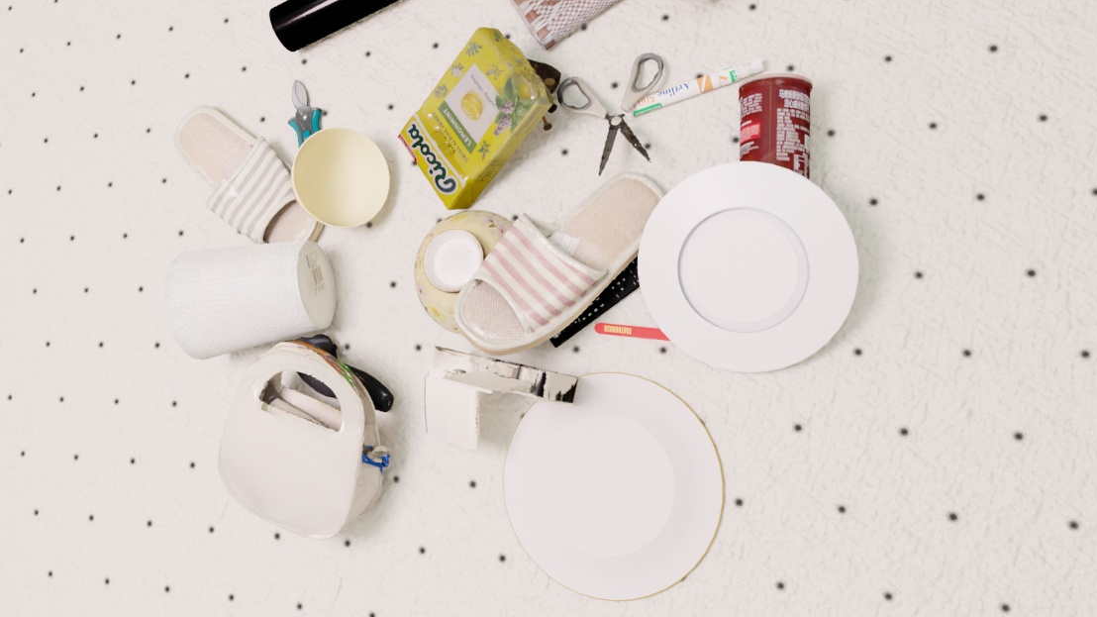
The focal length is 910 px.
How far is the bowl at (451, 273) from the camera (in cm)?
101.3
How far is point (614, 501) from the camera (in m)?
0.92
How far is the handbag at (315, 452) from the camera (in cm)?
101.8
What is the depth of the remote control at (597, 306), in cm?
97.7
